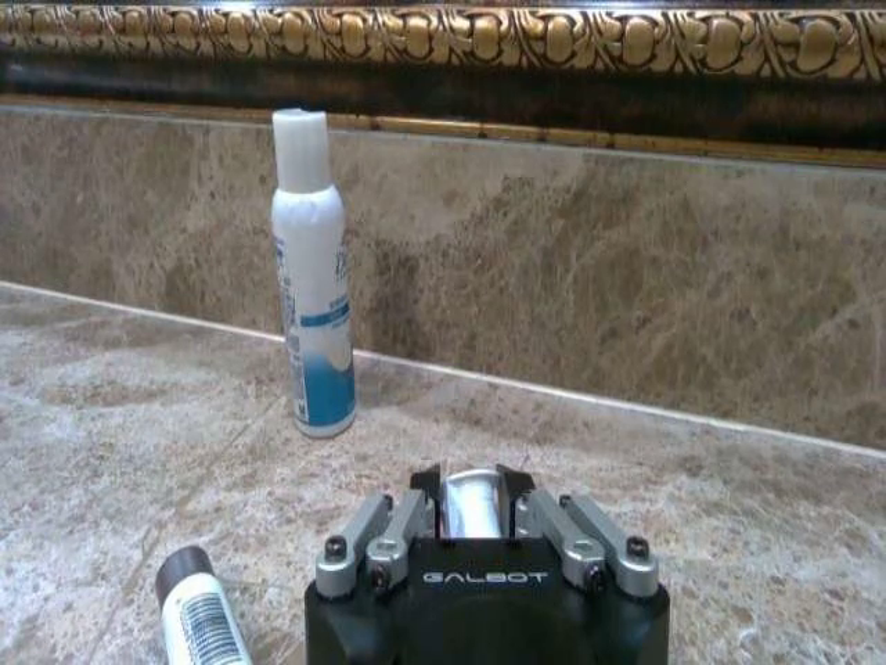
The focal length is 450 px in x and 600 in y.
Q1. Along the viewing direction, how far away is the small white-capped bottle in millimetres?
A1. 241

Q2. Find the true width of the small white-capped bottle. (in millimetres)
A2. 36

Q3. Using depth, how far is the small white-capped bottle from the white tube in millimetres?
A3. 129

